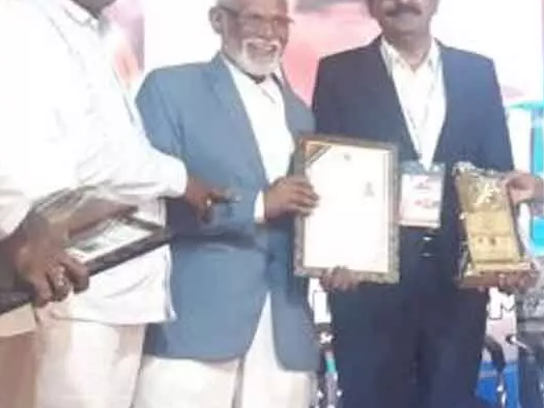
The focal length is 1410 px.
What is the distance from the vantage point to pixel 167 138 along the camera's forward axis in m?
3.61

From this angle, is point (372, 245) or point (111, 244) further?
point (372, 245)

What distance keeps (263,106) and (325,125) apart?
8.3 inches

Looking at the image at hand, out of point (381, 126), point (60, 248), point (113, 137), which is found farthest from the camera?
point (381, 126)

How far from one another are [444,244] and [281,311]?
49 cm

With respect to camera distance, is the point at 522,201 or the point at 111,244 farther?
the point at 522,201

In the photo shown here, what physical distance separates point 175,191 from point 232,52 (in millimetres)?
528

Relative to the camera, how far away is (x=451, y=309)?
3680mm

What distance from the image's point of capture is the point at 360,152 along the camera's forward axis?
361cm

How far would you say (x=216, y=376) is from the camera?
349 centimetres

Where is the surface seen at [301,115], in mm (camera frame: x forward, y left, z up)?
(3761, -77, 237)

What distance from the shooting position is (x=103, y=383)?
327 centimetres

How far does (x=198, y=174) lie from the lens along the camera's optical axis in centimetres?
357

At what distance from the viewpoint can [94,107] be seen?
3.12m

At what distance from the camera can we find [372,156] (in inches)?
142

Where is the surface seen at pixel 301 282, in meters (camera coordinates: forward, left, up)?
(3.62, -0.07, -0.20)

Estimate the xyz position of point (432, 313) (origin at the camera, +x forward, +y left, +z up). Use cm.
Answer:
(367, -42, -29)

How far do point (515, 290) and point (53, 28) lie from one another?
1375mm

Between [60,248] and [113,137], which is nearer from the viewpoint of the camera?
[60,248]

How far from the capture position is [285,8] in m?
3.73

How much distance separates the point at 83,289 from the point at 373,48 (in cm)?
189

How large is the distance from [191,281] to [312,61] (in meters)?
1.17

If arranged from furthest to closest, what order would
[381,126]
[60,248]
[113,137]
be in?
[381,126]
[113,137]
[60,248]
